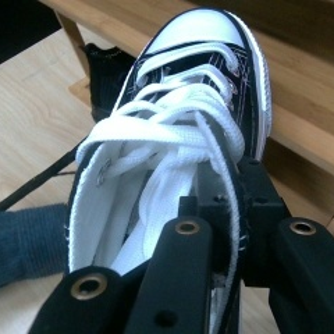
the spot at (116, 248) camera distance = 5.2 inches
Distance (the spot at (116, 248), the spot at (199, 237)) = 2.8 inches
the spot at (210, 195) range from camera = 3.4 inches
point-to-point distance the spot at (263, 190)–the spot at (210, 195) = 0.6 inches
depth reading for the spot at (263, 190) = 3.3 inches
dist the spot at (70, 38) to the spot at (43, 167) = 7.7 inches
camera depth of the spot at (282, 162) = 15.3 inches
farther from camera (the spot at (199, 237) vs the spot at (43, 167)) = the spot at (43, 167)
